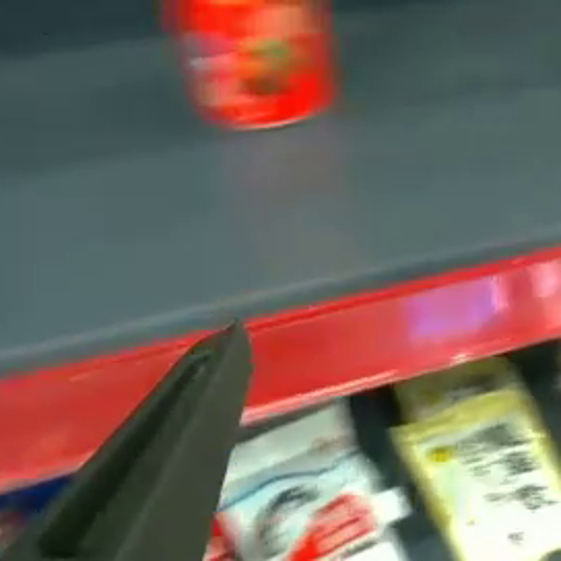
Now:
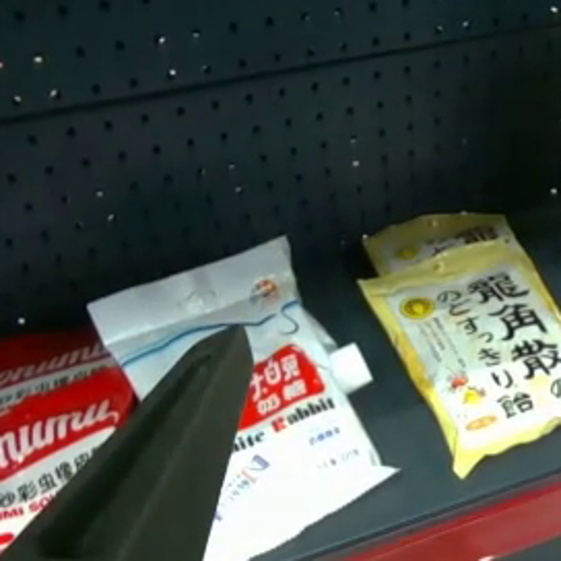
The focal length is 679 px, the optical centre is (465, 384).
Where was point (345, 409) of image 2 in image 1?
[386, 544]
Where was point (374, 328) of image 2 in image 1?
[405, 472]
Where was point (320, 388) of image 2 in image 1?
[369, 529]
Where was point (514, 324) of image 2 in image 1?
[513, 471]
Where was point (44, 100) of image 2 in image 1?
hidden
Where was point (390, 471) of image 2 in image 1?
out of view
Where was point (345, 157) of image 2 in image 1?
hidden
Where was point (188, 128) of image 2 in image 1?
hidden
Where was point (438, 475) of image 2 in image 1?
out of view
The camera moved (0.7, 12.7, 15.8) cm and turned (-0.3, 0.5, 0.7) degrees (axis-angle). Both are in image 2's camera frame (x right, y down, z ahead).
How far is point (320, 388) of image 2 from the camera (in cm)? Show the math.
In image 1: (369, 529)
Lens distortion: small
Corrected for the turn = (369, 529) rotated by (0.3, -0.5, -0.7) degrees = (365, 527)
Parallax in y = 527 - 388 = 139 px
Pixels from centre = 527 - 384 = 143 px
Depth = (focal length * move down - pixels from centre * move ahead) / parallax = (679 * 12.7 - 143 * 15.8) / 139 = (8623.3 - 2259.4) / 139 = 6363.9 / 139 = 45.8 cm
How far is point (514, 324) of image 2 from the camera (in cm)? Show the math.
In image 1: (513, 471)
Lens distortion: small
Corrected for the turn = (513, 471) rotated by (0.3, -0.5, -0.7) degrees = (508, 467)
Parallax in y = 467 - 324 = 143 px
Pixels from centre = 467 - 384 = 83 px
Depth = (focal length * move down - pixels from centre * move ahead) / parallax = (679 * 12.7 - 83 * 15.8) / 143 = (8623.3 - 1311.4) / 143 = 7311.9 / 143 = 51.1 cm
